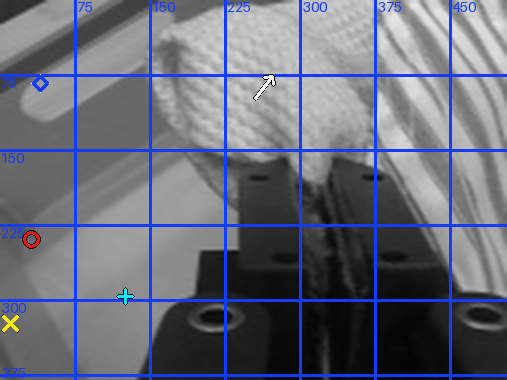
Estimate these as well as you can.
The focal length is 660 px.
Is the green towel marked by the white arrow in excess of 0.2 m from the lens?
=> No
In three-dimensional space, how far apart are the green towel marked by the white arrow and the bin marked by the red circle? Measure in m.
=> ~0.263 m
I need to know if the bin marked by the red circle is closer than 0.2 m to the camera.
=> No
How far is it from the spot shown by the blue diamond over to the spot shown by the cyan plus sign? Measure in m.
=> ~0.107 m
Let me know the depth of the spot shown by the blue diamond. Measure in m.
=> ~0.304 m
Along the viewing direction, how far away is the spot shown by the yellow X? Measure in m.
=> ~0.249 m
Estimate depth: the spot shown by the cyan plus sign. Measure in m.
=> ~0.312 m
